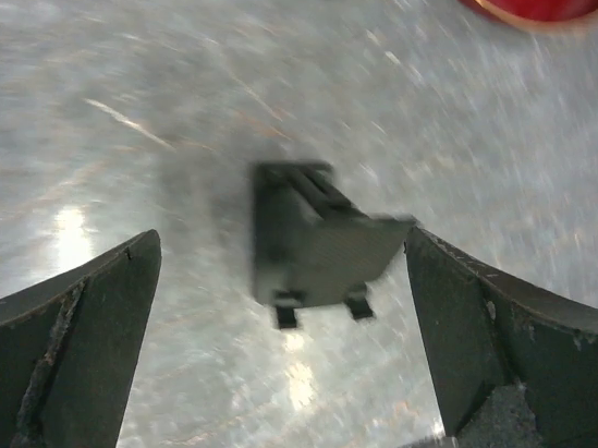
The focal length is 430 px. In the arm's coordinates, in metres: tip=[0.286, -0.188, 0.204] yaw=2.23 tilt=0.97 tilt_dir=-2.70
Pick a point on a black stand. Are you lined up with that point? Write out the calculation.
Black stand: at (320, 249)
Spot straight below the gripper: (213, 225)
Error right in the picture ≈ 0.044 m
Error up in the picture ≈ -0.010 m
Picture right, in the arm's axes = (cos(yaw), sin(yaw)) = (cos(2.23), sin(2.23)) = (-0.612, 0.790)
Picture up, in the arm's axes = (-sin(yaw), cos(yaw)) = (-0.790, -0.612)
Move = error right * picture right + error up * picture up = 0.044 * (-0.612, 0.790) + (-0.010) * (-0.790, -0.612) = (-0.019, 0.041) m
Goal = tip + move = (0.286, -0.188) + (-0.019, 0.041) = (0.267, -0.147) m
Length of the move = sqrt((-0.019)^2 + 0.041^2) = 0.045 m
Lined up (within 0.02 m)? 0.045 >= 0.02, so no
